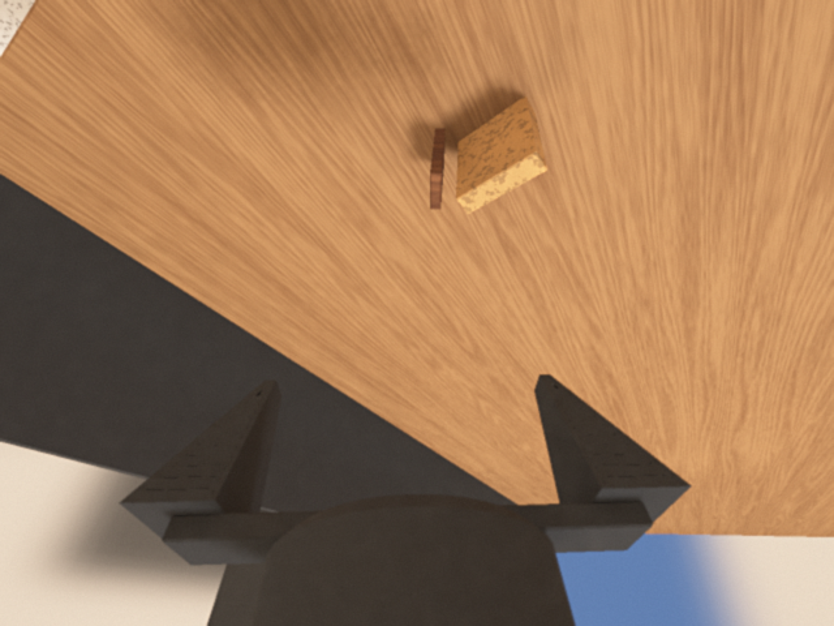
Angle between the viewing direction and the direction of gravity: 53 deg
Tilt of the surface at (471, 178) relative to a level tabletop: 90 deg
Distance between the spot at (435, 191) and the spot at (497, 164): 4.1 cm
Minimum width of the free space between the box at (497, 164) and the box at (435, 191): 0.9 cm
